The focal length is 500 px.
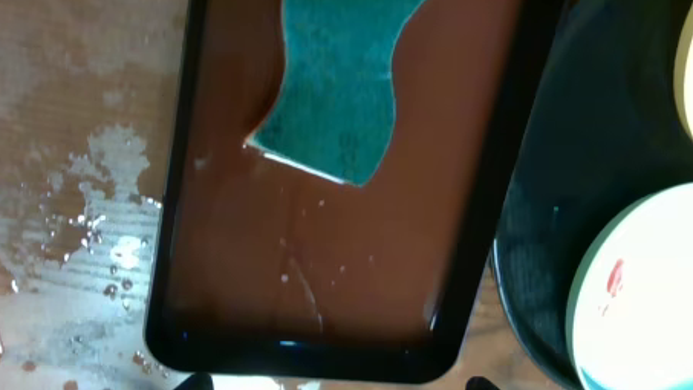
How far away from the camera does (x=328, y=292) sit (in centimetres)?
31.4

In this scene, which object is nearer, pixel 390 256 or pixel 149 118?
pixel 149 118

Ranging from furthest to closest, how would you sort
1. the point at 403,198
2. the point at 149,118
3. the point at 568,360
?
the point at 568,360, the point at 403,198, the point at 149,118

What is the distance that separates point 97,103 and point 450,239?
8.78 inches

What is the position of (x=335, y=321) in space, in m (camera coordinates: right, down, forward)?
(-0.007, 0.083, 0.320)

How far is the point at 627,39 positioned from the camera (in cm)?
32.6

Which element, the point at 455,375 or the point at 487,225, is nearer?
the point at 487,225

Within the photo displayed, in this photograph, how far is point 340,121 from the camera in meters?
0.277

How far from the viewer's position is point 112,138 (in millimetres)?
265

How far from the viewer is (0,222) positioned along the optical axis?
10.24 inches

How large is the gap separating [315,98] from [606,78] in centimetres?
19.6

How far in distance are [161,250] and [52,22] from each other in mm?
126

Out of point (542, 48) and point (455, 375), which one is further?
point (455, 375)

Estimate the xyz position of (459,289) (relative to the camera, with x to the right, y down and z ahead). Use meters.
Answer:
(0.072, 0.061, 0.315)

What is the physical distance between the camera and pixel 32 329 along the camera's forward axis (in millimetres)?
276

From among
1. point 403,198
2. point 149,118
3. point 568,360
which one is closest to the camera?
point 149,118

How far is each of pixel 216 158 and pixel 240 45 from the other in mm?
62

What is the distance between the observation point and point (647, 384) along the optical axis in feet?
1.259

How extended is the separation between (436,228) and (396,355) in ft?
0.298

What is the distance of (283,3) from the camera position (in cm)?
26.3

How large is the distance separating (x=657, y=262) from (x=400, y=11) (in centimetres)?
26.4

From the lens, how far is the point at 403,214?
31.5cm

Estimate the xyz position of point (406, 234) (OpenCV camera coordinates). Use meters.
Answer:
(0.038, 0.026, 0.318)
